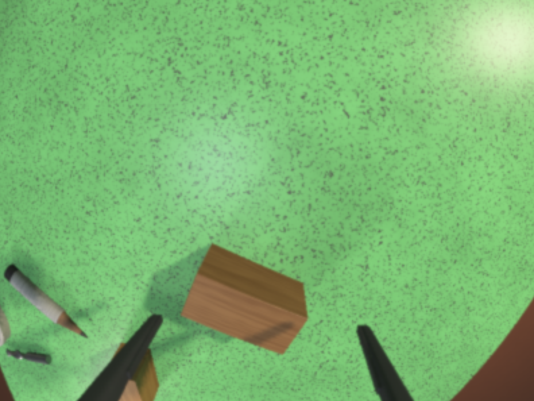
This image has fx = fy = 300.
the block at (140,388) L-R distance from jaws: left: 117mm
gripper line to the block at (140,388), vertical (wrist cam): down: 114mm
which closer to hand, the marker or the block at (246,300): the block
